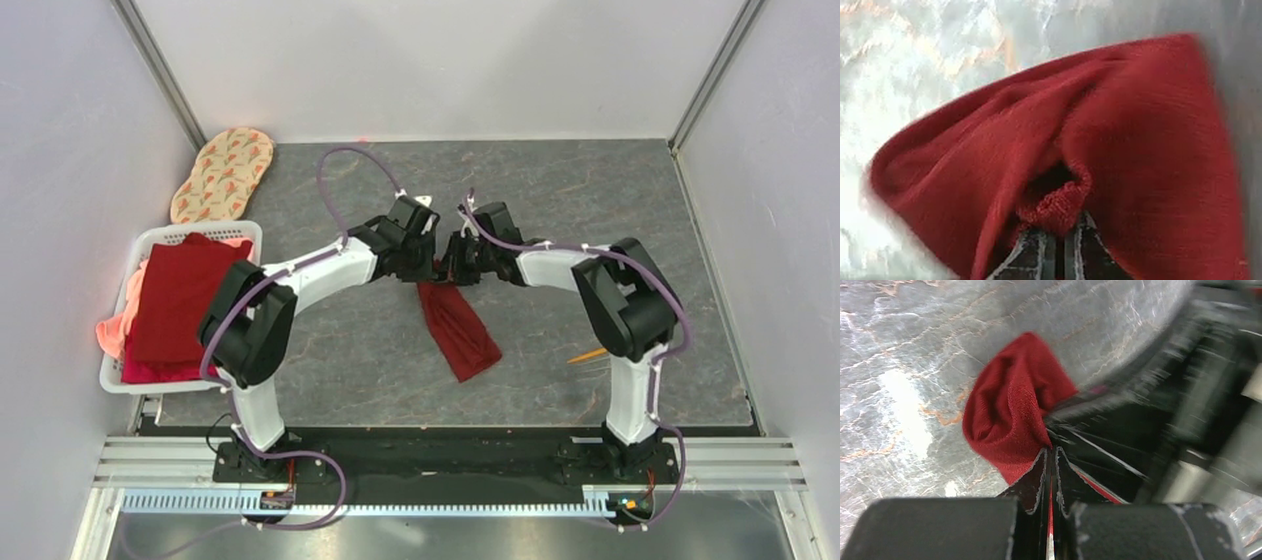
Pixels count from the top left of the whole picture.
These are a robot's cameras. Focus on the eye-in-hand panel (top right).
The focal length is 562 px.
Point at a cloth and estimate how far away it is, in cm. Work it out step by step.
Pixel: (1116, 157)
Endpoints: (902, 219), (1240, 176)
Size in pixels = sqrt((1240 - 902)^2 + (219 - 176)^2) = 341 px
Actual size ≈ 7.9 cm
Depth = focal length * actual size / size in pixels = 562 * 7.9 / 341 = 13.0 cm
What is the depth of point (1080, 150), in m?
0.122
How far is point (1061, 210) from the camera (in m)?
0.124
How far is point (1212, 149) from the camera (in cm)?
12.3
